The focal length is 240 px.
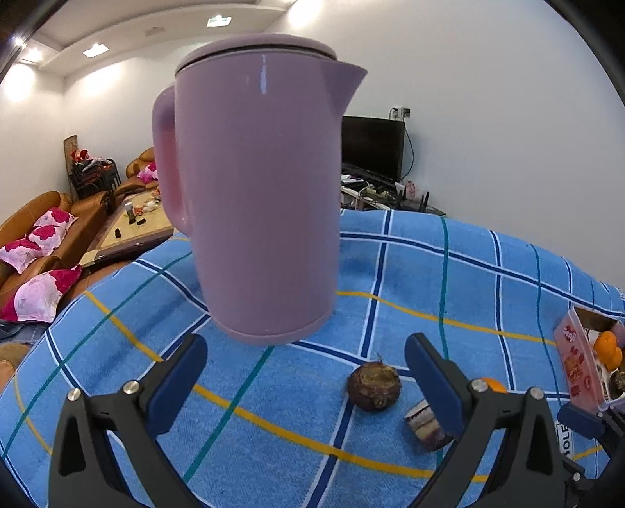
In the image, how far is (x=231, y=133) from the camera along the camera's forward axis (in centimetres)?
11.3

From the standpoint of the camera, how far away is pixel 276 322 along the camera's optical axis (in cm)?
18.9

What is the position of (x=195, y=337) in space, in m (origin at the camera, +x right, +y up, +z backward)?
(-0.050, -0.032, -0.098)

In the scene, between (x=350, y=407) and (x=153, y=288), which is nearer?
(x=350, y=407)

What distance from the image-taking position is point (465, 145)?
41.62 inches

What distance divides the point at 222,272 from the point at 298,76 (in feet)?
0.458

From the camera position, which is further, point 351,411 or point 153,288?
point 153,288

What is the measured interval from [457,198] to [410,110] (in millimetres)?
700

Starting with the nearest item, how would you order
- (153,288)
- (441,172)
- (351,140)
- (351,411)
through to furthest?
(351,411) → (153,288) → (441,172) → (351,140)

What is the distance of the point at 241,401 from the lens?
0.151 metres

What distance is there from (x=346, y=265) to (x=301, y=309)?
0.109 m

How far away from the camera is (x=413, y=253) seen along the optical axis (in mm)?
254

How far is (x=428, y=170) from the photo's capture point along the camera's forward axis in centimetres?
137.0

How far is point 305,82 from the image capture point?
10.3 centimetres

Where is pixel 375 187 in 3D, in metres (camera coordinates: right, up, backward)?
(0.488, 0.561, -1.564)

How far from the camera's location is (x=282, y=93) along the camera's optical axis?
103mm

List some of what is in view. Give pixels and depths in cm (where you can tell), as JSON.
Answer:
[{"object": "brown round fruit", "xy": [374, 386], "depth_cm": 14.6}, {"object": "pink box", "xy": [574, 364]}, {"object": "tall lilac kettle", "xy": [254, 188], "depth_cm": 13.2}]

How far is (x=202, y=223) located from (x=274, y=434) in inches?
5.95
